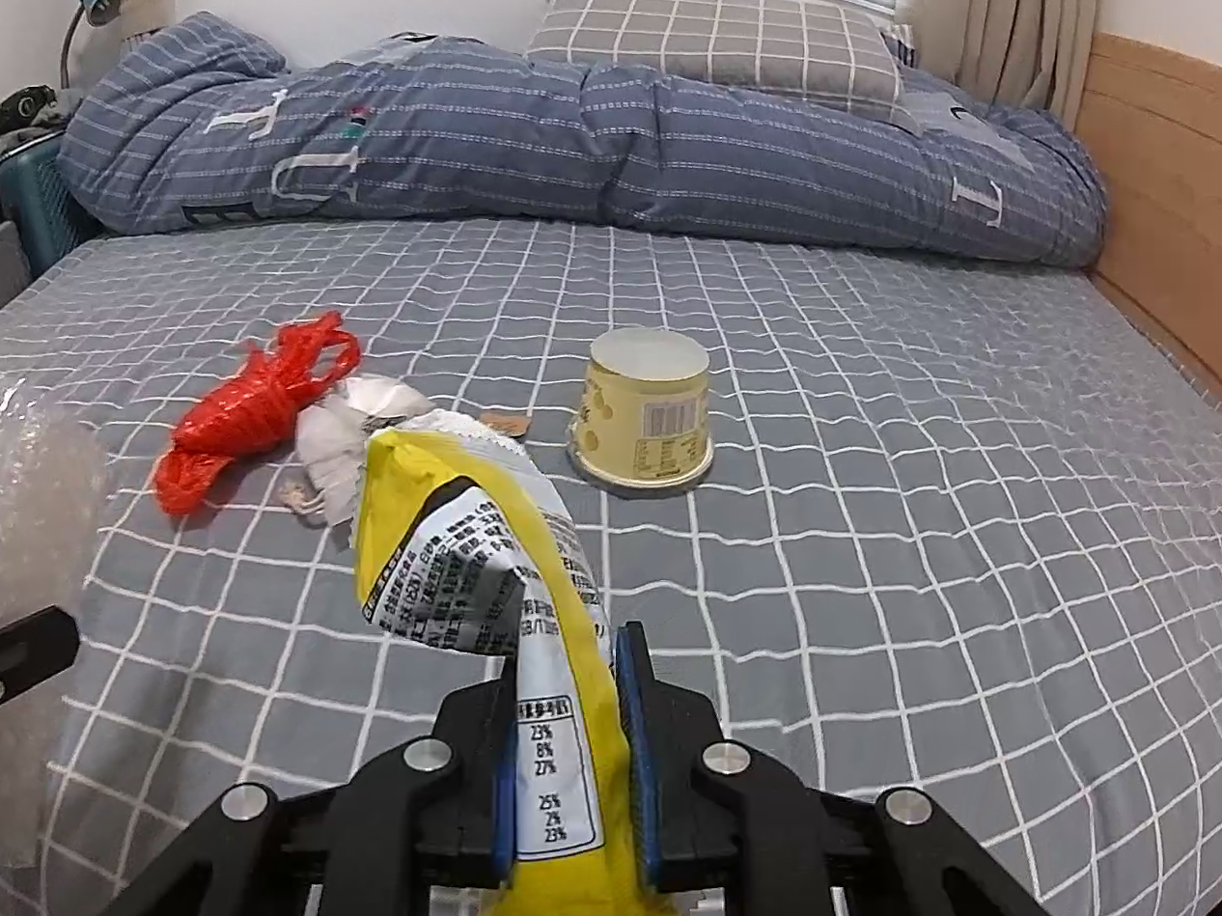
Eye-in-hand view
1. If detections are sorted by top-left-origin y in descending order, which comes first, the paper cup or the yellow snack wrapper?
the yellow snack wrapper
2. A robot ignoring depth compares the image sizes of the yellow snack wrapper and the paper cup. Would it underestimate or overestimate the true size of the paper cup relative to the yellow snack wrapper?
underestimate
3. If the camera's view of one object were obstructed by the other after lining them up, which would be doing the obstructing, the yellow snack wrapper or the paper cup?
the yellow snack wrapper
